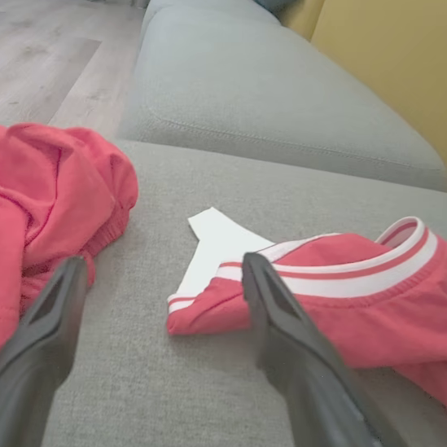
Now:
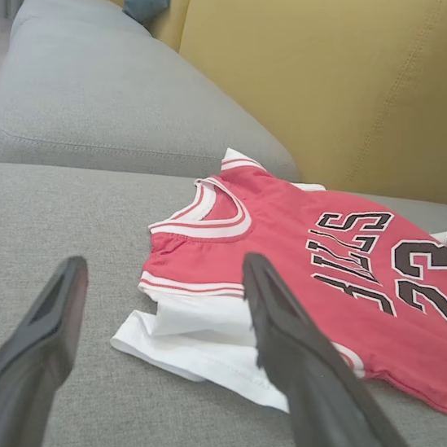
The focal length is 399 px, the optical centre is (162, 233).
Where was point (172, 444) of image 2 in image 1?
hidden
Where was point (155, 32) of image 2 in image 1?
[286, 22]
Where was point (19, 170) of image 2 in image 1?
[182, 152]
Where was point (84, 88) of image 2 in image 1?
[227, 77]
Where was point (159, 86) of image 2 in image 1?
[300, 78]
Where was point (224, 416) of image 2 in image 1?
[411, 413]
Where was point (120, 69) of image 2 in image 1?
[259, 59]
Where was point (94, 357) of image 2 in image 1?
hidden
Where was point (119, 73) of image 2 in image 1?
[259, 63]
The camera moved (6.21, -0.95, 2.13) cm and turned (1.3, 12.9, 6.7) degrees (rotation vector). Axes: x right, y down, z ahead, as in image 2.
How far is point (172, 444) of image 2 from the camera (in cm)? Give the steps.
Match in image 1: hidden, so can't triangulate
Depth by eye ~ 19.7 cm
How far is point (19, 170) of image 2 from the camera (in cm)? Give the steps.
Match in image 1: (182, 152)
Lens distortion: small
Corrected for the turn = (182, 152) rotated by (-1.3, -12.9, -6.7) degrees = (82, 164)
Disparity in x = 82 - 19 = 63 px
Pixels from centre = 82 - 162 = -80 px
Depth = (focal length * move right - pixels from centre * move ahead) / disparity = (399 * 6.21 - (-80) * 2.13) / 63 = (2477.79 - (-170.4)) / 63 = 2648.19 / 63 = 42.0 cm
